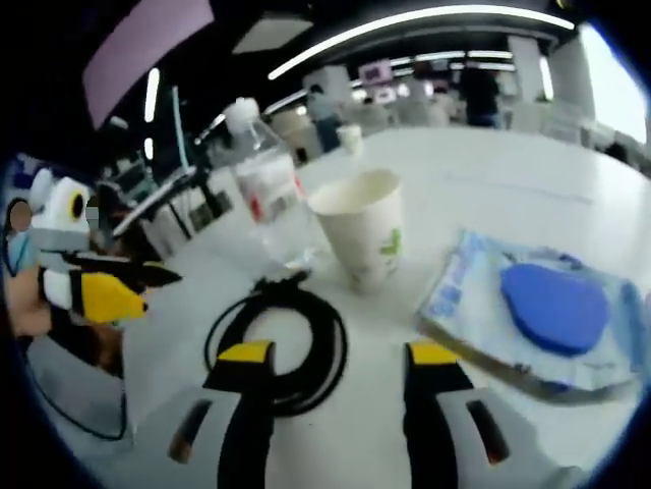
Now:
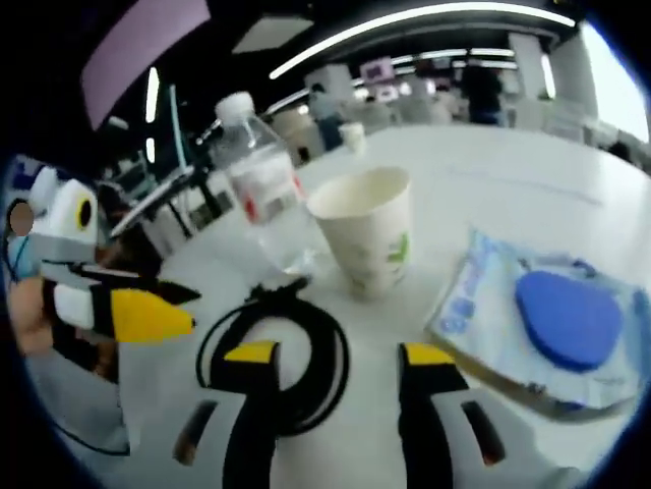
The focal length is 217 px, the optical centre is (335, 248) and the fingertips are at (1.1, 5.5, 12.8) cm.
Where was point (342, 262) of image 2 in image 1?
[341, 257]
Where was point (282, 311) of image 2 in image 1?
[285, 302]
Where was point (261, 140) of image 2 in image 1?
[265, 142]
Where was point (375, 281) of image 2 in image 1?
[371, 275]
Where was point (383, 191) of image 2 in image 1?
[378, 191]
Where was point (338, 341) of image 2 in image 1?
[337, 329]
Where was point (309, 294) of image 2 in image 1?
[310, 286]
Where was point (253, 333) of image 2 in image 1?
[257, 323]
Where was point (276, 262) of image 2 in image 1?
[278, 259]
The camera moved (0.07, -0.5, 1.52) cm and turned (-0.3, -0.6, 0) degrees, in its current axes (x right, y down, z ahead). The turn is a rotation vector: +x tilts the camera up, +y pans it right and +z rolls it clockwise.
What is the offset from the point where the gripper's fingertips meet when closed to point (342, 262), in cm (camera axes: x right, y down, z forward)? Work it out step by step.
In image 1: (341, 257)
Lens distortion: small
Corrected for the turn = (341, 257) rotated by (0.3, 0.6, 0) degrees = (343, 256)
Parallax in y = 256 − 262 = -6 px, too small to triangulate
Estimated depth ≈ 13.9 cm
Right of the camera = (x − centre x) × depth ÷ focal length = (342 − 335) × 13.9 ÷ 217 = 0.4 cm
Down from the camera = (y − centre y) × depth ÷ focal length = (262 − 248) × 13.9 ÷ 217 = 0.9 cm
Offset = (right, down, depth) − fingertips = (0.4, 0.9, 13.9) − (1.1, 5.5, 12.8) = (-0.7, -4.6, 1.1) cm
Would the fingertips close on that exact spot? no
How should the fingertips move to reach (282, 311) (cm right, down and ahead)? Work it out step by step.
In image 1: (285, 302)
Lens distortion: too large to triangulate
Estimated depth ≈ 16.6 cm
Right of the camera ≈ -4.3 cm
Down from the camera ≈ 5.0 cm
Offset = (right, down, depth) − fingertips = (-4.3, 5.0, 16.6) − (1.1, 5.5, 12.8) = (-5.4, -0.5, 3.8) cm
Would the fingertips close on that exact spot? no
